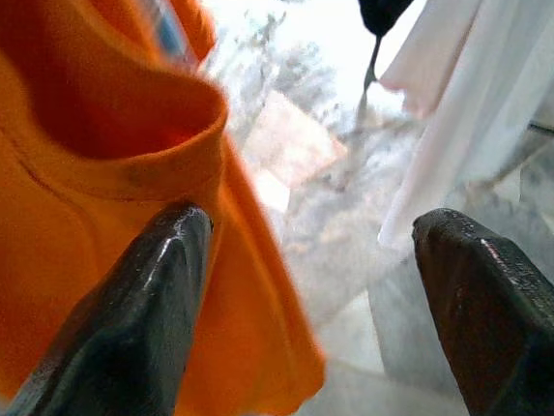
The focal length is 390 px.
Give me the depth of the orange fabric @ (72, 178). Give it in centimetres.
9.3 centimetres
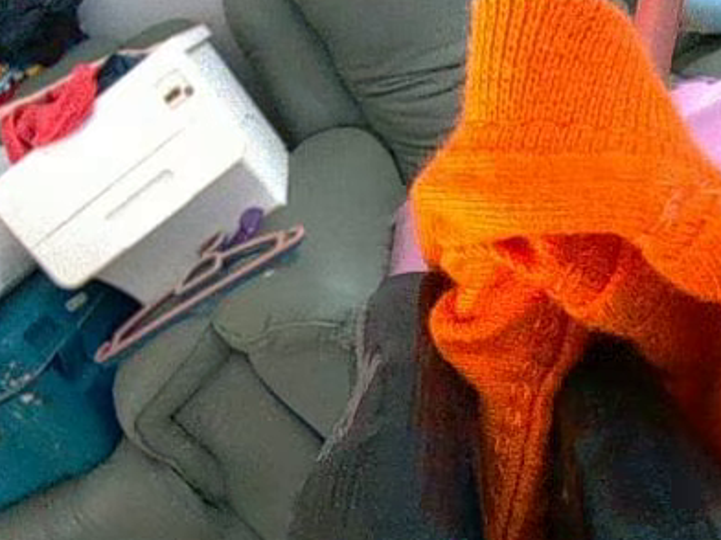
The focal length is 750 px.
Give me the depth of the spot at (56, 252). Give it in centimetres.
117.2 centimetres
